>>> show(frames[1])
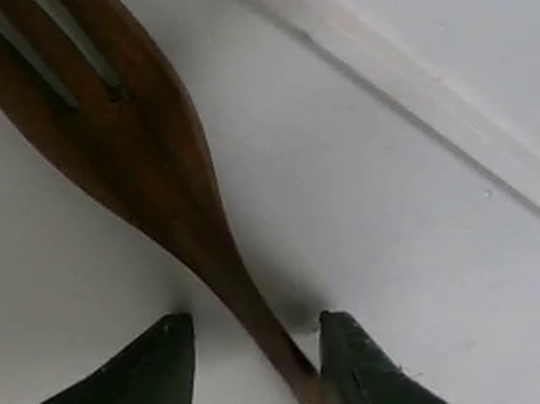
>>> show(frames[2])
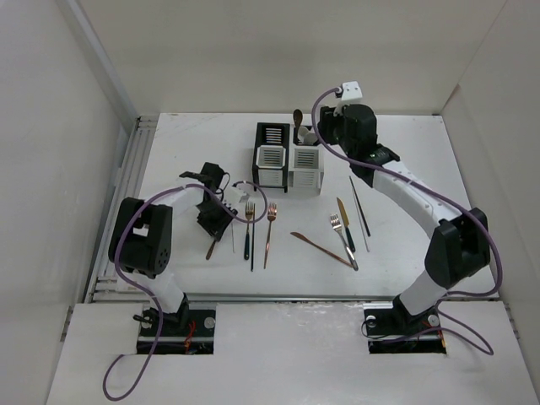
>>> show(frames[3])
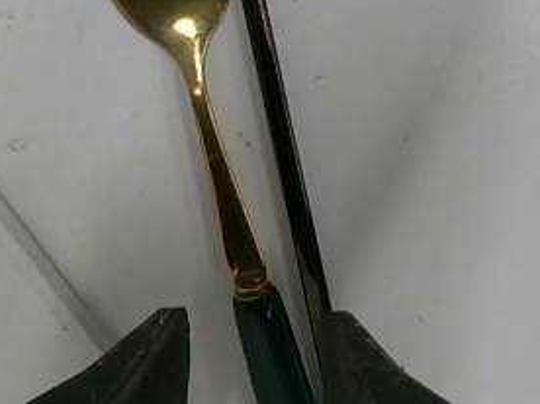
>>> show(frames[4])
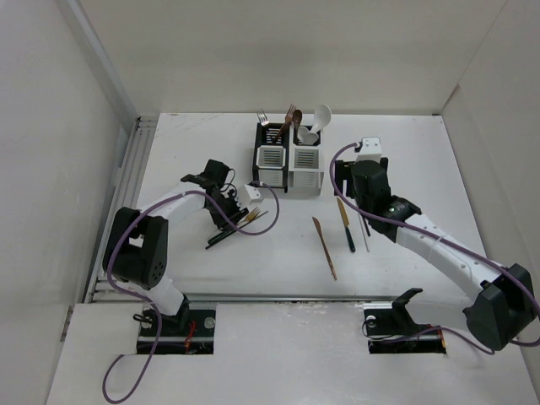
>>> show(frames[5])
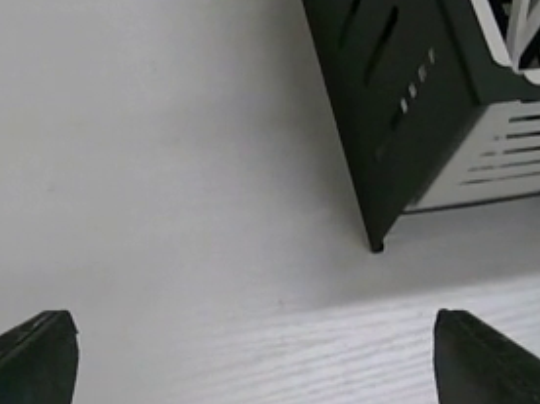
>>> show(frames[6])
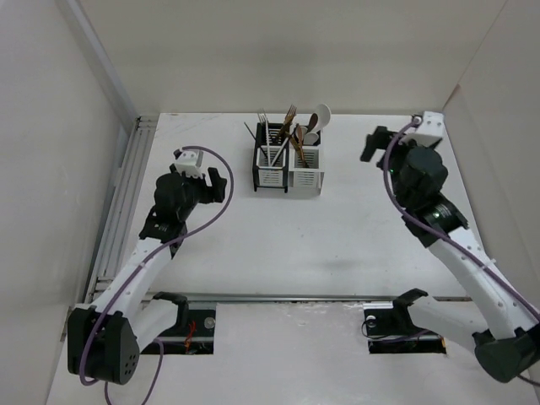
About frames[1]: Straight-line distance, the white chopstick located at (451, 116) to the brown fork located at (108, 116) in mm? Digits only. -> 54
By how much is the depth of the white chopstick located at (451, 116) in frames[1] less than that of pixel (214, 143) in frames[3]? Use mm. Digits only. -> 31
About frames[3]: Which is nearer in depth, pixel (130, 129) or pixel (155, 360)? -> pixel (155, 360)
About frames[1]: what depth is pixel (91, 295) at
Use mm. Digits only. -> 140
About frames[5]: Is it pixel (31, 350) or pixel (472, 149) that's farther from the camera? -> pixel (472, 149)
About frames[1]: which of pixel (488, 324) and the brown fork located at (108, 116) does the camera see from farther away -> pixel (488, 324)
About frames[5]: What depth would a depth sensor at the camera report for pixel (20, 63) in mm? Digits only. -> 380
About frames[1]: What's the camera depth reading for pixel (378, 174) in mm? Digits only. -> 131
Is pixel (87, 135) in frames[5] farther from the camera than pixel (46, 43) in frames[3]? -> Yes.
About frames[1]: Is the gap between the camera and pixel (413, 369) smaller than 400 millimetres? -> Yes.
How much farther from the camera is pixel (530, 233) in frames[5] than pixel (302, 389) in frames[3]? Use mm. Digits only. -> 205
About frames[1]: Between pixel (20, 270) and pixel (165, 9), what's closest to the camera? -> pixel (165, 9)
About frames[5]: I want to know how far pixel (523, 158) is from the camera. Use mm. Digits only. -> 321
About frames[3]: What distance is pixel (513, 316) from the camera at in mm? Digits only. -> 175
